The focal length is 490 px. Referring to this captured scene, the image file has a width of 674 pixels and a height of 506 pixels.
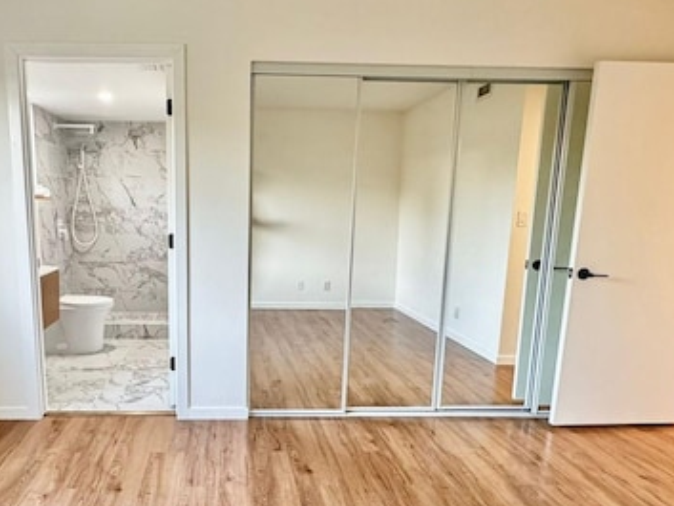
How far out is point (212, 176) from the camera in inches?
105

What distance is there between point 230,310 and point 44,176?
2942 millimetres

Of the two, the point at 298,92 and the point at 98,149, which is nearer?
the point at 298,92

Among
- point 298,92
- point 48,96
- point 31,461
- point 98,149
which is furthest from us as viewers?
point 98,149

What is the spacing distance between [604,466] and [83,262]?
496 cm

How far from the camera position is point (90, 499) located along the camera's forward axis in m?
1.88

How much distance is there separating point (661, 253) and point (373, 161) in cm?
167

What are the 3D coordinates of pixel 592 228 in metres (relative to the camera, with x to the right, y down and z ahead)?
(1.33, -0.11, 3.07)

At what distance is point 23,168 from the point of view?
2.39m

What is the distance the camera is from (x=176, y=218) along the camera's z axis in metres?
2.62

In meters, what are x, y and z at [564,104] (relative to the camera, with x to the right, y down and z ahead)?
(1.23, -0.83, 3.23)

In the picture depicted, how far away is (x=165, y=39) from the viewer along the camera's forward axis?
2.53 m

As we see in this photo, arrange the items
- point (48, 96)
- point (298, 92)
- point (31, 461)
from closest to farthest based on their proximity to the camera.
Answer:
point (31, 461), point (298, 92), point (48, 96)

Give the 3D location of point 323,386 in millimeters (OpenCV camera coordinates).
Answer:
(-131, 916, 3269)

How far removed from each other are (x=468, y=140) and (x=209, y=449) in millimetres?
2480

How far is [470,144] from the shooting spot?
345 cm

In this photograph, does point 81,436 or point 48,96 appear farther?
point 48,96

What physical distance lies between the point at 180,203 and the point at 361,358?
72.7 inches

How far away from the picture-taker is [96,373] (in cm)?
335

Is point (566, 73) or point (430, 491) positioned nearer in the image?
point (430, 491)

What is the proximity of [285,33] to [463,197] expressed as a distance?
1.66 metres

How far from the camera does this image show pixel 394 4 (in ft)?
9.31

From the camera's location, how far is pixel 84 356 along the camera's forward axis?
3735 mm
